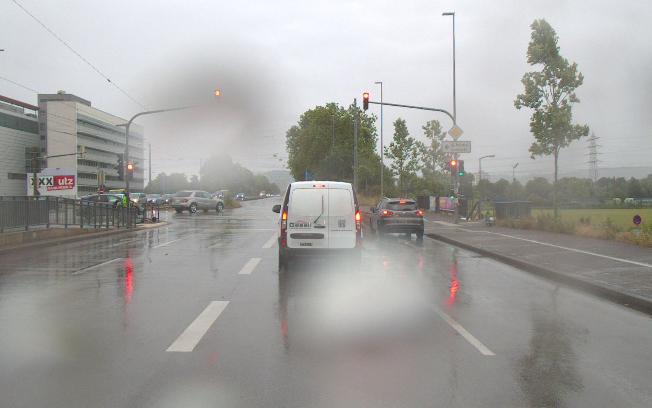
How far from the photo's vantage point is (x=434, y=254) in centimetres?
3205

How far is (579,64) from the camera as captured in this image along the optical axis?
2628 centimetres

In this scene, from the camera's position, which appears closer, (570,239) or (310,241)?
(310,241)

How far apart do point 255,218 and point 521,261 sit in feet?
20.5

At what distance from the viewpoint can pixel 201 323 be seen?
291 inches

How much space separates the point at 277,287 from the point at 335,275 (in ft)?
3.81

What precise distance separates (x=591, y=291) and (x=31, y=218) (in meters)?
15.4

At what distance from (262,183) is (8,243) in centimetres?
840

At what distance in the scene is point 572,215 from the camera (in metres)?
20.8

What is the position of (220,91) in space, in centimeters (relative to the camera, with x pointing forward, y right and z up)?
(3142, -544, 551)

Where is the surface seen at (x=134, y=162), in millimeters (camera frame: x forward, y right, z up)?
(31671, -9903, 2049)

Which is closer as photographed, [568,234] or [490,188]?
[568,234]

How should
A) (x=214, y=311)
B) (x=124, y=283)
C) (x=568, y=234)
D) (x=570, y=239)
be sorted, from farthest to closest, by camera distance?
(x=568, y=234), (x=570, y=239), (x=124, y=283), (x=214, y=311)

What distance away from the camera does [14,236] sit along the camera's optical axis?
16724mm

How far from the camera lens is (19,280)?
56.1ft

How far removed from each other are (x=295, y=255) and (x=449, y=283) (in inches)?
839

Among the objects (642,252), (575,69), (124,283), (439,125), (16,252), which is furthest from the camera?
(439,125)

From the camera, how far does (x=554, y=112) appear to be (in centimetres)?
2500

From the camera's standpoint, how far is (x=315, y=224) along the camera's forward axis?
40.2ft

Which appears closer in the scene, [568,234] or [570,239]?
[570,239]

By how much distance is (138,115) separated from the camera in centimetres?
3173

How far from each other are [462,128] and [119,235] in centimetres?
1789

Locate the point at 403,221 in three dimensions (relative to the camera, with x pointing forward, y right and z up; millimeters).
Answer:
(22792, 2877, -632)
